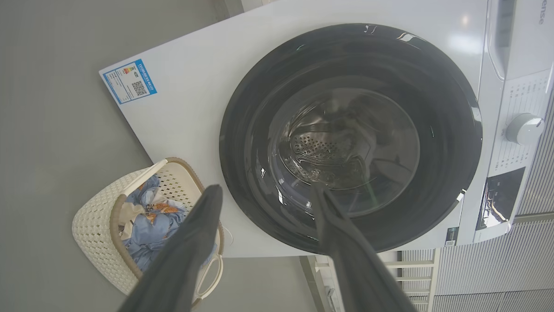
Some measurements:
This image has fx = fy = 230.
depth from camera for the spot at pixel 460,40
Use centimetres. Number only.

33

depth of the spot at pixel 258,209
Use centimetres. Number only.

51

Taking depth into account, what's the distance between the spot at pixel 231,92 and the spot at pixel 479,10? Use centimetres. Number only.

41

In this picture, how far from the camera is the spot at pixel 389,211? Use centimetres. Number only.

48

